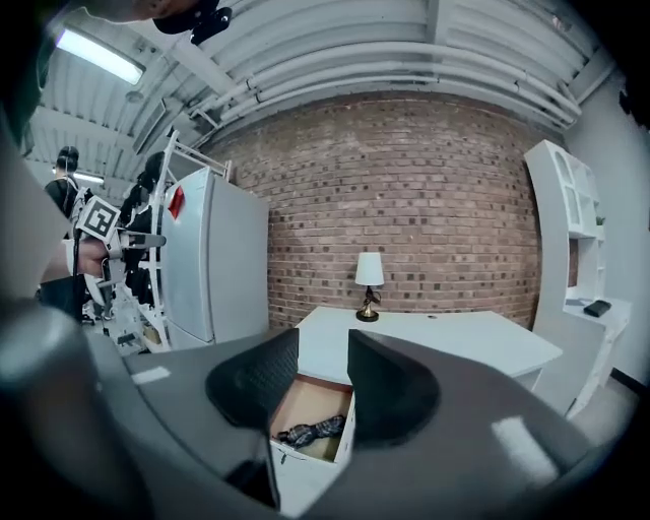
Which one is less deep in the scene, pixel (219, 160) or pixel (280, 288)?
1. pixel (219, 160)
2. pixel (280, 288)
2
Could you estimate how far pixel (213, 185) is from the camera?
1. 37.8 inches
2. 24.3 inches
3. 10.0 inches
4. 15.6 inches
2
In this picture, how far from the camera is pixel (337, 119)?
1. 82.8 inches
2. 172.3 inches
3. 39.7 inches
3
